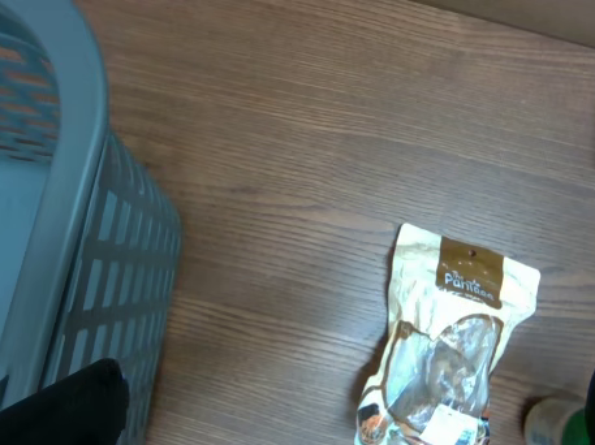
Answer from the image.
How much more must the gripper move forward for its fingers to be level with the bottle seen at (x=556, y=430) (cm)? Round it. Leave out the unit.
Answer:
18
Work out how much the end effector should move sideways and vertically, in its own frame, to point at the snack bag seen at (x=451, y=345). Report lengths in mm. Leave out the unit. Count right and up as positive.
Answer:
[113, -206]
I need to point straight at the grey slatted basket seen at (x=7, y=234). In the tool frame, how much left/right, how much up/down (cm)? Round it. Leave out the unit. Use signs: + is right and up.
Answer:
[-32, -11]
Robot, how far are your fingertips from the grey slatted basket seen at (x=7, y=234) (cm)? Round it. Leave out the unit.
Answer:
45
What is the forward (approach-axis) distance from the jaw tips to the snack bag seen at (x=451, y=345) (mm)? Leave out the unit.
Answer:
253
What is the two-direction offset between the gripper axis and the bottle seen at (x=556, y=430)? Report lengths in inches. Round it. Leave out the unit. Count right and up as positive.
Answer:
[8, -9]
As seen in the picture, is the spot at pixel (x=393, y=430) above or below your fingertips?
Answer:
below
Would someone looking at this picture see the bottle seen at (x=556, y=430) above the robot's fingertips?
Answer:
no
